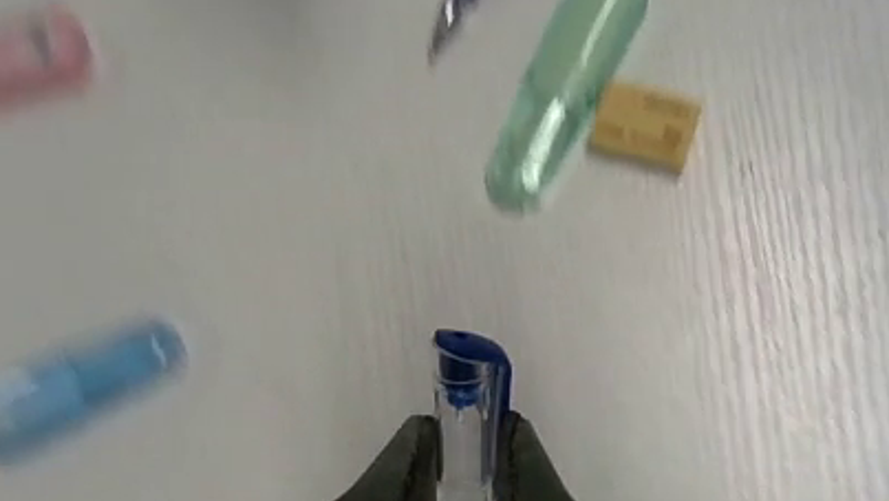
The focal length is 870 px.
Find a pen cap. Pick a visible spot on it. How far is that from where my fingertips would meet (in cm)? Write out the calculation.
Where the fingertips would meet: at (471, 440), depth ≈ 14.9 cm
Pen cap: at (598, 16), depth ≈ 28.3 cm
Forward = object depth - fingertip depth = 28.3 - 14.9 = 13.4 cm
Right of the fingertips ≈ 3.6 cm
Down from the fingertips ≈ -12.4 cm
Straight-line distance = sqrt(forward^2 + right^2 + down^2) = sqrt(13.4^2 + 3.6^2 + (-12.4)^2) = 18.6 cm
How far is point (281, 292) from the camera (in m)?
0.308
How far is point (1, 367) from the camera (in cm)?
32.6
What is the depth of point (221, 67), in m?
0.319
